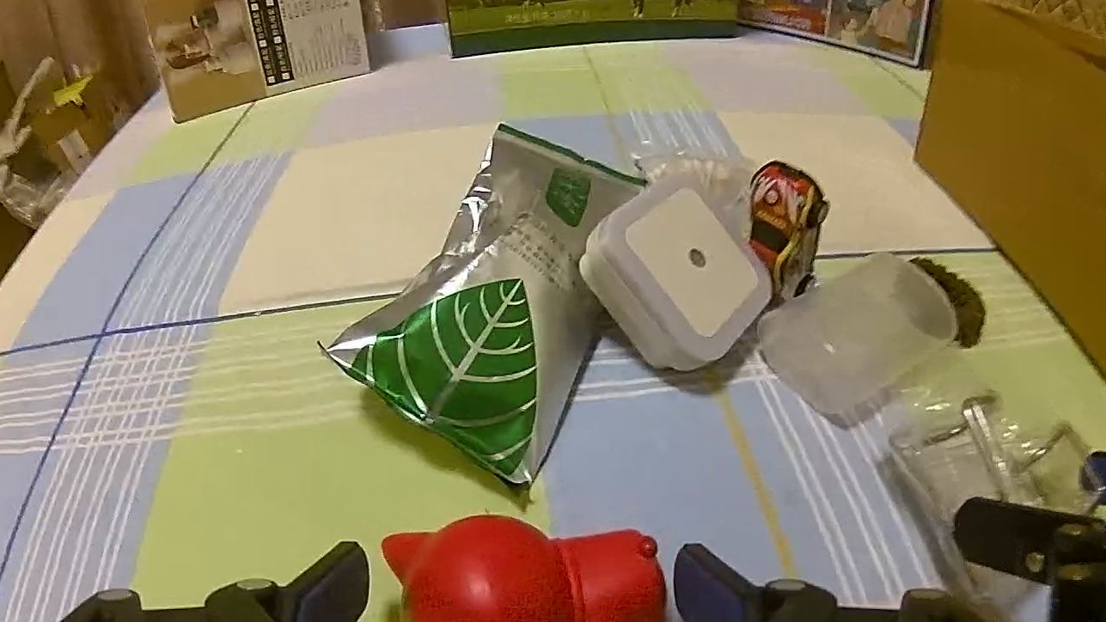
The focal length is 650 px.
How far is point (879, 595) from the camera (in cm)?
17.1
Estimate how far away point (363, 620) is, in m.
0.180
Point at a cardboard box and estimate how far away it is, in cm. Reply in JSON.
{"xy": [250, 21], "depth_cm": 42.6}
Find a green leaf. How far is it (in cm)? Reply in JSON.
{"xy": [455, 367], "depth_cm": 21.3}
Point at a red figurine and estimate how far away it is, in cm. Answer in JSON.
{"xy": [504, 606], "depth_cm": 13.1}
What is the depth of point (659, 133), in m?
0.381
